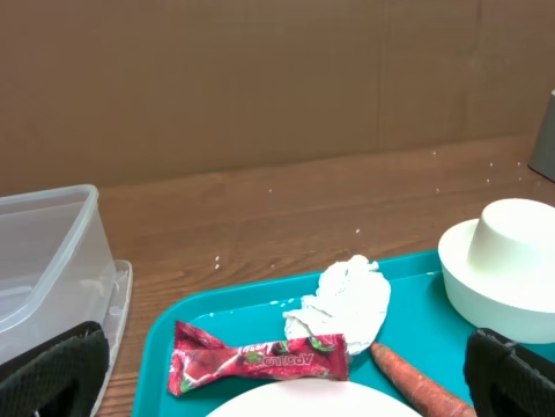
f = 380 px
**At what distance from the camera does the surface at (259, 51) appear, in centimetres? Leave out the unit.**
53.6

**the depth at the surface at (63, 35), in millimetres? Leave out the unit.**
512

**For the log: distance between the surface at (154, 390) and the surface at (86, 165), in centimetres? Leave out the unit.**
45.1

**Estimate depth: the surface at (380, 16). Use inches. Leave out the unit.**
20.4

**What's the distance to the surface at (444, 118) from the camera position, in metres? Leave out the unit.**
0.602

